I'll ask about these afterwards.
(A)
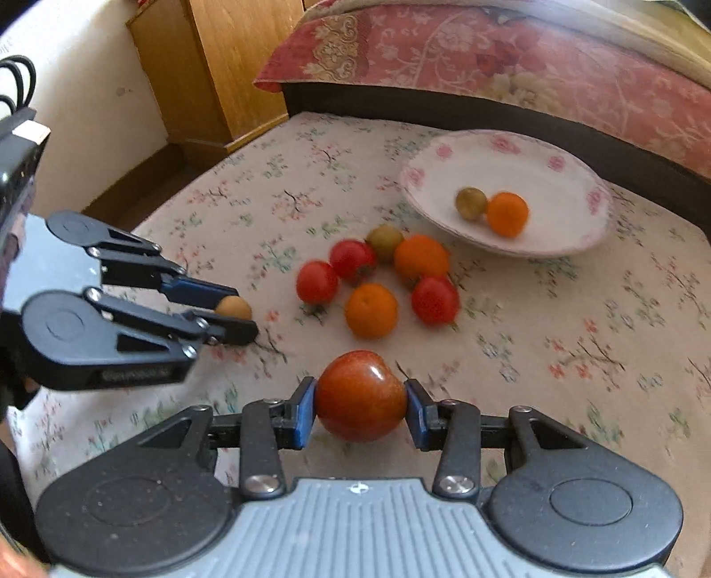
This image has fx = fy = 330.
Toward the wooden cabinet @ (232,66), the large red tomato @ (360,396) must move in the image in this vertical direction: up.
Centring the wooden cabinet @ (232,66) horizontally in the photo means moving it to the right.
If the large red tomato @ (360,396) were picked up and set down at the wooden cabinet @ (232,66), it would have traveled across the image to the left.
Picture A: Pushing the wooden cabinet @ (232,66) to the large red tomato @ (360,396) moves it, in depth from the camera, closer
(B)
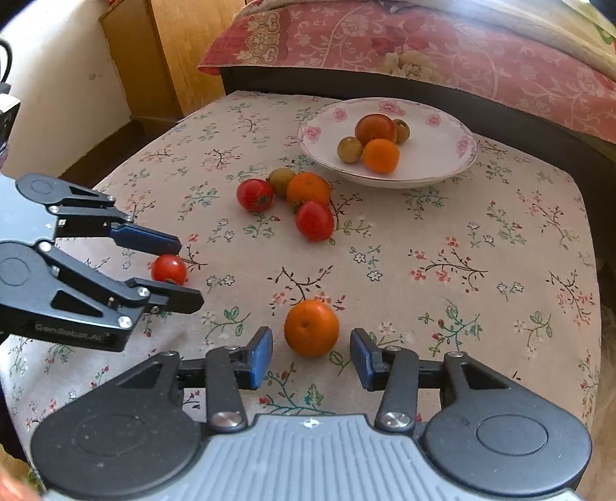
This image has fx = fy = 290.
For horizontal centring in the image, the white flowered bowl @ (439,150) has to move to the left.
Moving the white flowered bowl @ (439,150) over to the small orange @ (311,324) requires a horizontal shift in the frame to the left.
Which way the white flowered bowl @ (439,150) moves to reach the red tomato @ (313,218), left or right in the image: left.
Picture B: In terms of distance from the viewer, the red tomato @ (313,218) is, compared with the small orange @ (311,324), farther.
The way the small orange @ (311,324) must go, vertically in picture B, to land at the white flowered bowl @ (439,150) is up.
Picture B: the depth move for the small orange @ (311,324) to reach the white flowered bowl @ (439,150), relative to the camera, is farther
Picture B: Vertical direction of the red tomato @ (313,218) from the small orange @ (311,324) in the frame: up
